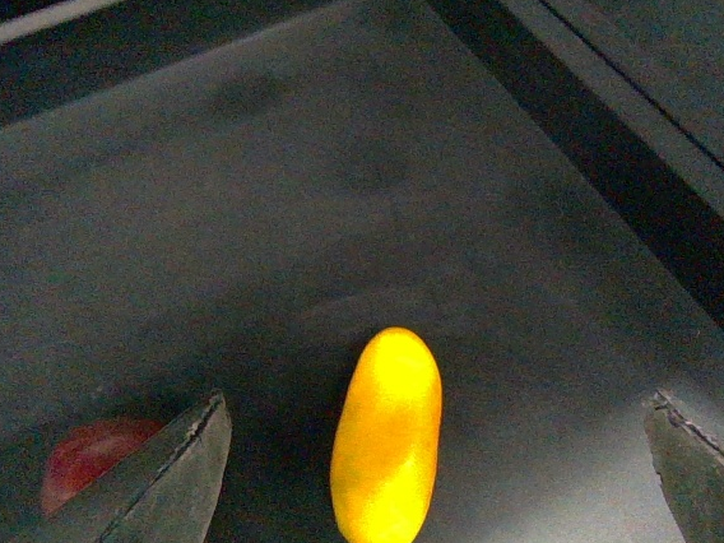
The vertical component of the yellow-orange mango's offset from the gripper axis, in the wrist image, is 0.125 m down.
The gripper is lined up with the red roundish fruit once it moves 0.160 m left and 0.136 m down.
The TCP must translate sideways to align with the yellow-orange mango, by 0.008 m left.
